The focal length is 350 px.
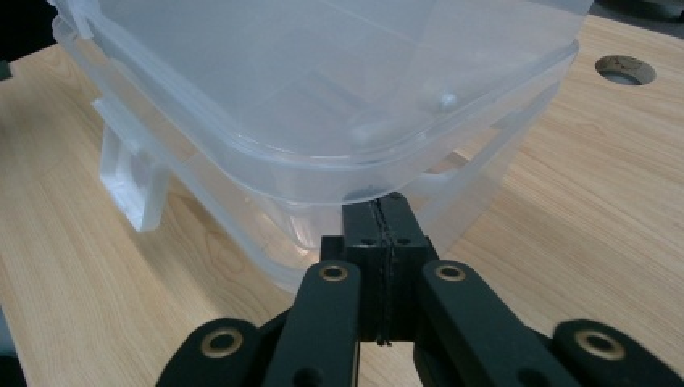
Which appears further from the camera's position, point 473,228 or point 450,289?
point 473,228

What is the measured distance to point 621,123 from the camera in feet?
0.958

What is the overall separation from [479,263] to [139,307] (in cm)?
22.4

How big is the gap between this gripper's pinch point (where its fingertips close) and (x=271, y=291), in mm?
139

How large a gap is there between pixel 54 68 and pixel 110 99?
31.5cm

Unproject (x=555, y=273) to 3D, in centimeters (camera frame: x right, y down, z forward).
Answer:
(13.6, 5.0, 21.9)

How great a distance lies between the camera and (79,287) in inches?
9.45

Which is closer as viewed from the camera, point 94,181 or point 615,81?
point 94,181

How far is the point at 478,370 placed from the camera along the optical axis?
0.166 feet

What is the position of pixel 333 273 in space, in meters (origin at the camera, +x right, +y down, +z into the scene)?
(-0.002, 0.017, 0.076)

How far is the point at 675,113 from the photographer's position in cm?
29.4

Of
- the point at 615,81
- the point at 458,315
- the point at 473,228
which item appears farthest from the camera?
the point at 615,81

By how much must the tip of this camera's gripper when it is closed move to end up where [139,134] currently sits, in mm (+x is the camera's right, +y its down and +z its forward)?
(-116, -40, 73)

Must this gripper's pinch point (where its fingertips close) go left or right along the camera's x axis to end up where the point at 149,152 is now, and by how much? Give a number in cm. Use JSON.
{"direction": "left", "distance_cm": 10.9}

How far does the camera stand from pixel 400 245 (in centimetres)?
8.1

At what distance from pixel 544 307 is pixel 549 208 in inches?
2.96

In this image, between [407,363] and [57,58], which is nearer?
[407,363]

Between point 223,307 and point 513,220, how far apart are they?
8.08 inches

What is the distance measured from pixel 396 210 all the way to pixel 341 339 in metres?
0.051

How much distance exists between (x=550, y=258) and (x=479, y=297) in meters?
0.196

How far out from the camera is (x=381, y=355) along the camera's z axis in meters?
0.198

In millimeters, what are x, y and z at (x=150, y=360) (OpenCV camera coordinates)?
(-113, 99, 207)

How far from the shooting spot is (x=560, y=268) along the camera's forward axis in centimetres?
22.1

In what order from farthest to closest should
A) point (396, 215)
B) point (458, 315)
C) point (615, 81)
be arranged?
point (615, 81)
point (396, 215)
point (458, 315)

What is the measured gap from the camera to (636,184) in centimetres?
25.4

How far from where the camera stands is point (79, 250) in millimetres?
258

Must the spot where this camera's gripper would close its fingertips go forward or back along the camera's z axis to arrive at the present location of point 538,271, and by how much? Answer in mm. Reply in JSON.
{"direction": "forward", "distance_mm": 108}
